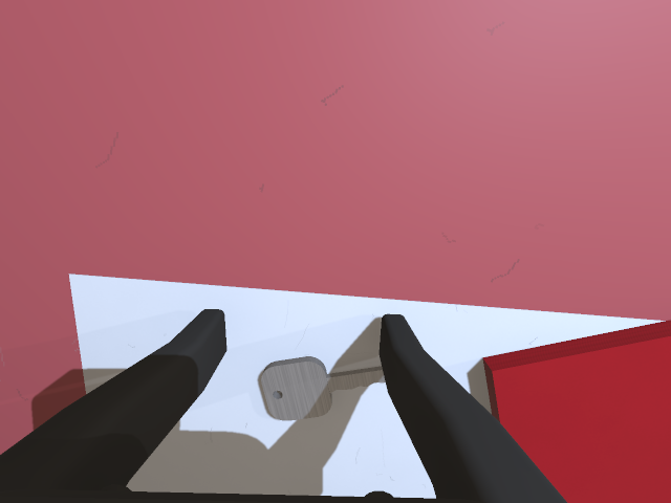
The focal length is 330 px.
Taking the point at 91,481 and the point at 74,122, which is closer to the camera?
the point at 91,481

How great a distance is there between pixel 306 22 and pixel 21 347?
166 mm

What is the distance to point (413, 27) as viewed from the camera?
103mm

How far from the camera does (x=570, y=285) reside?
0.12 m

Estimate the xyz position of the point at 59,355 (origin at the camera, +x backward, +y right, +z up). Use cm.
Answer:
(-13.7, -11.4, -4.3)

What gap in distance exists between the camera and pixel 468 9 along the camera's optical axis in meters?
0.10

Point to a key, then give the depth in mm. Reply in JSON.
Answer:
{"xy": [308, 387], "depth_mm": 133}

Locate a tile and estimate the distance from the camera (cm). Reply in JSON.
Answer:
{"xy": [592, 412], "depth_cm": 12.6}

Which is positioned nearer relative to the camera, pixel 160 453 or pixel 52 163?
pixel 52 163

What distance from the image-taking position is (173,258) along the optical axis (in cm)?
12.5

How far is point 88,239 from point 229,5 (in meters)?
0.10

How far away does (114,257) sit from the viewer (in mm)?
125

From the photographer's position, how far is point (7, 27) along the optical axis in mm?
106

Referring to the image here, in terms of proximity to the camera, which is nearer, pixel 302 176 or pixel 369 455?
pixel 302 176

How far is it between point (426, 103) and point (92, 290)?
0.459ft

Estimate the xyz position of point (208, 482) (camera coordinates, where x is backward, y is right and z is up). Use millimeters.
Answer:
(-152, -58, -105)

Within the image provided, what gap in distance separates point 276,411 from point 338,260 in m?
0.07

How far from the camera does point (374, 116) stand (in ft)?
0.36

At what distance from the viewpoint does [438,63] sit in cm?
10.5
